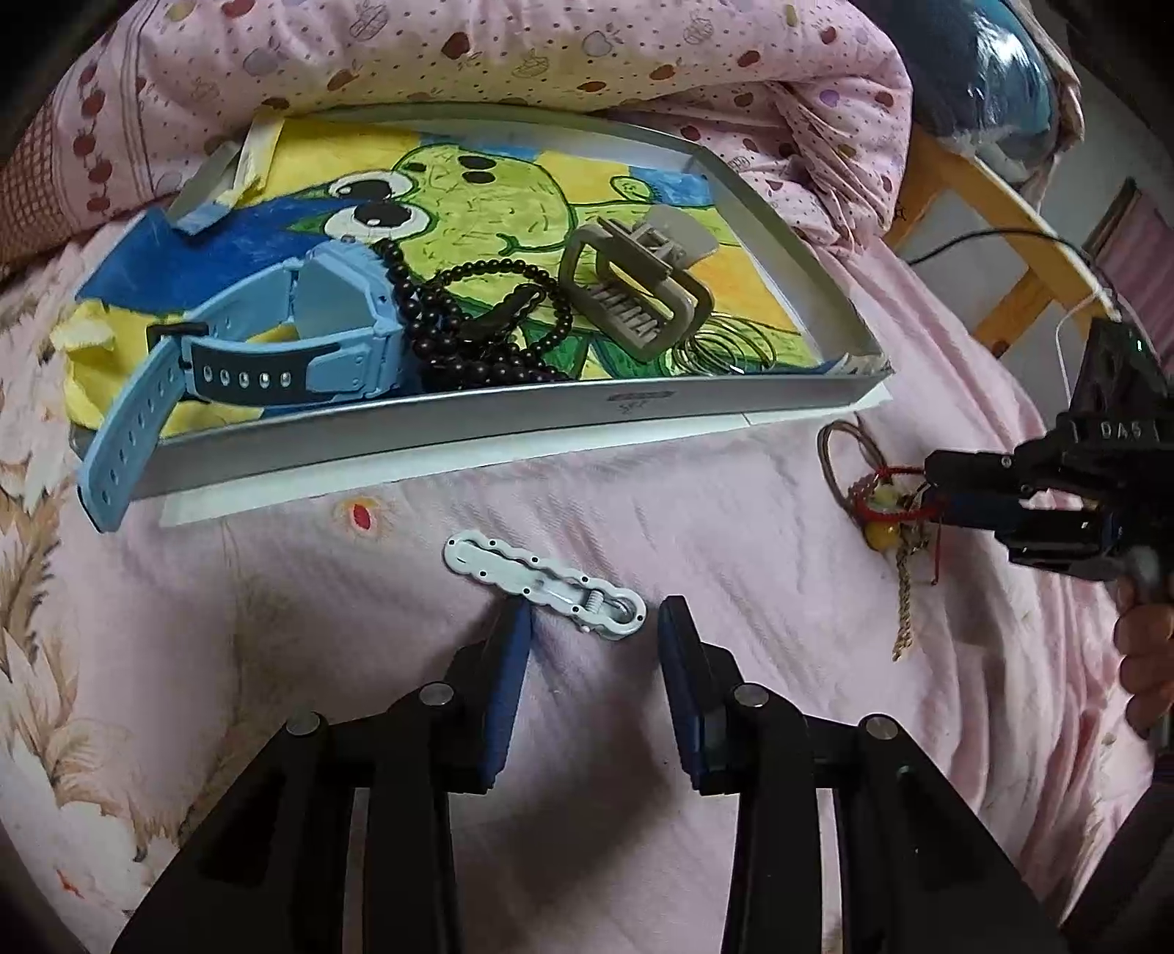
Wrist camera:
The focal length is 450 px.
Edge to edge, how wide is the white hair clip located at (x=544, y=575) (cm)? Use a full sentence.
The white hair clip located at (x=544, y=575) has a width of 1.4 cm.
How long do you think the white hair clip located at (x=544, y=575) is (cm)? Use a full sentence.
The physical length of the white hair clip located at (x=544, y=575) comes to roughly 5.8 cm.
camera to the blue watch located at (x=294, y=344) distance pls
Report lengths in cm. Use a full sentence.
The blue watch located at (x=294, y=344) sits 8.9 cm from the camera.
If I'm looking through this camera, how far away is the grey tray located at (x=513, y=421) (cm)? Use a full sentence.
The distance from the camera to the grey tray located at (x=513, y=421) is 12.9 cm.
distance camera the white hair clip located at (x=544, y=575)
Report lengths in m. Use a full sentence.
In camera coordinates, the white hair clip located at (x=544, y=575) has a depth of 0.121 m.
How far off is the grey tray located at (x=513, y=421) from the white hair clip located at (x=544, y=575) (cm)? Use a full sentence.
Between the white hair clip located at (x=544, y=575) and the grey tray located at (x=513, y=421), the distance is 4.5 cm.
